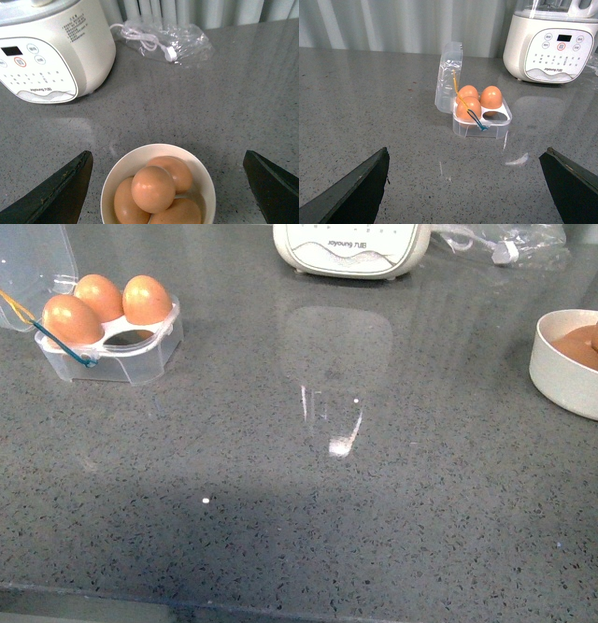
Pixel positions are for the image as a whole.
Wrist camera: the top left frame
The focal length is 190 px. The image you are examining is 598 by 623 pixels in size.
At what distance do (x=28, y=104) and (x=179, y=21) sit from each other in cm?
42.7

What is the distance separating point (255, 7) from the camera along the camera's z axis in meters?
0.471

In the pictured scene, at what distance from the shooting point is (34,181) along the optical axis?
27.4 cm

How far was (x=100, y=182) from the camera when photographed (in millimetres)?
255

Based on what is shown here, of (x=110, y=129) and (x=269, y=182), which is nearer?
(x=269, y=182)

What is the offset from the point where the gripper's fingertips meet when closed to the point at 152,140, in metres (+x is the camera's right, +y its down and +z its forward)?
(-0.003, 0.018, 0.187)

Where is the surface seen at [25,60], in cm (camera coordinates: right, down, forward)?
(-19.5, -8.4, 29.0)

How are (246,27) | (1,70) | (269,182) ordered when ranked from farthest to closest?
(246,27) > (1,70) > (269,182)

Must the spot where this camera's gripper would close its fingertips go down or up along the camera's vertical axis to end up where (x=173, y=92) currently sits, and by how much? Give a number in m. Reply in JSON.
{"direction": "up", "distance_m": 0.063}

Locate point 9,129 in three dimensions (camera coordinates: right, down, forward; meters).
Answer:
(-0.277, 0.029, 0.362)

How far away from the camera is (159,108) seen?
33.3 cm

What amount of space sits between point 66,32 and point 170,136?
0.224 m

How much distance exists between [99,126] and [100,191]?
0.116 meters

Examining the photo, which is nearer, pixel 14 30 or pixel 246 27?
pixel 14 30

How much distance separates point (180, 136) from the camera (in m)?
0.284

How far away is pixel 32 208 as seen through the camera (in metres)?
0.060

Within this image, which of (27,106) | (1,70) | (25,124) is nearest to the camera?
(1,70)

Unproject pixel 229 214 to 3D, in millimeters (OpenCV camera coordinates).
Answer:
(89, 111, 205)

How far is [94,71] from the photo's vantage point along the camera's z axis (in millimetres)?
344

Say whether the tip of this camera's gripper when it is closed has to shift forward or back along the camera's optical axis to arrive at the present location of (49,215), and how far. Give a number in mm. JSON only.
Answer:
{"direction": "back", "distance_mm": 36}

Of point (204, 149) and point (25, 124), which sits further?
point (25, 124)

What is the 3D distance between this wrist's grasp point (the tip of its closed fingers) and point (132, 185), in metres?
0.087

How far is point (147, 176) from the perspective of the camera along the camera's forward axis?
0.532 ft

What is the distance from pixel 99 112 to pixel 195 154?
0.632 feet

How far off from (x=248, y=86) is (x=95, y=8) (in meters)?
0.312

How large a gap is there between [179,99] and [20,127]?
0.311 metres

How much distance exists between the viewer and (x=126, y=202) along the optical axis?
0.191 meters
